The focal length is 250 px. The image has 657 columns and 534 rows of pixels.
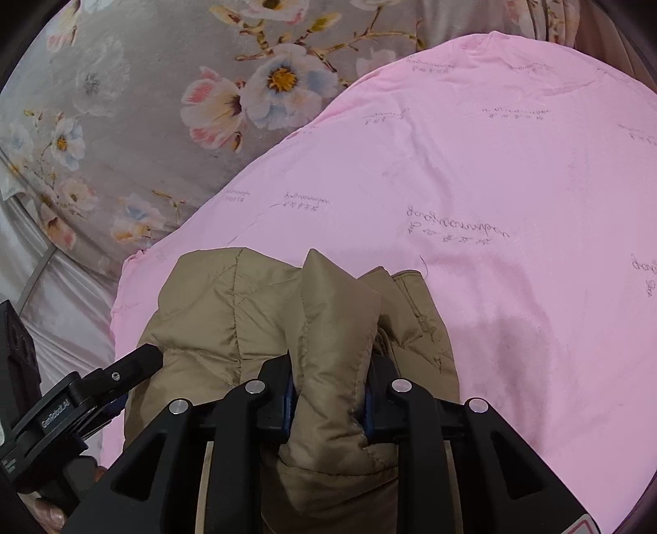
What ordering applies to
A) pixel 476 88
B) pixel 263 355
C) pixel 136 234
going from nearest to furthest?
1. pixel 263 355
2. pixel 476 88
3. pixel 136 234

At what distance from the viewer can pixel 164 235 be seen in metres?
0.73

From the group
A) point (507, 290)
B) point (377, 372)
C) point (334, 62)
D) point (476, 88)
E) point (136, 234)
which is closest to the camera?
point (377, 372)

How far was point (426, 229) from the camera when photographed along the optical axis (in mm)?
210

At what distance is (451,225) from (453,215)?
0.01 metres

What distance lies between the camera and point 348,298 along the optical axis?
9.0 cm

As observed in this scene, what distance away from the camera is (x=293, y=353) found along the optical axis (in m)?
0.09

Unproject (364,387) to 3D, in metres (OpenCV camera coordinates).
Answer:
(0.011, 0.037, 0.078)

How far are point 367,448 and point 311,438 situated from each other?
1.8 cm

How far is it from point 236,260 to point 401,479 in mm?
132

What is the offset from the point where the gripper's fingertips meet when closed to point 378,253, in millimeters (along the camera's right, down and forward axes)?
(43, -58, 102)

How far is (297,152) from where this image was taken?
458mm

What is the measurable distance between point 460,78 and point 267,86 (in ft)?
1.30

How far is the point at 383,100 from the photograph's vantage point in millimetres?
397

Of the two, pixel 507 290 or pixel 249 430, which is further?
pixel 507 290

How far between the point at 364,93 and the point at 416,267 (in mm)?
448

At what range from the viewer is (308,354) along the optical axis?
0.08 m

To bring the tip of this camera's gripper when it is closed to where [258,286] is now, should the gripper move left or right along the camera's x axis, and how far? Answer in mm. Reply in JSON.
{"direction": "left", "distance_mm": 38}

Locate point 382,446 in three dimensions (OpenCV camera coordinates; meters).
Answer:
(0.016, 0.053, 0.066)

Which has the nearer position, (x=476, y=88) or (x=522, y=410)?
(x=522, y=410)

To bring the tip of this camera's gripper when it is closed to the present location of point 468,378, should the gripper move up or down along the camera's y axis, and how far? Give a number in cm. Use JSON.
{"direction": "down", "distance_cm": 2.7}

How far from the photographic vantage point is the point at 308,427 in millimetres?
64

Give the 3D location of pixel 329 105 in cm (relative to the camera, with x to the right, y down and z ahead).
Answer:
(-0.2, -39.1, 48.8)

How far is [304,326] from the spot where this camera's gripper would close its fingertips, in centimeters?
4.9

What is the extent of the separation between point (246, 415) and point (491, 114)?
38.8 cm

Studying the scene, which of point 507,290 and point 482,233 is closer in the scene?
point 507,290

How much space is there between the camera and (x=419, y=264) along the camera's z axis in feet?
0.65
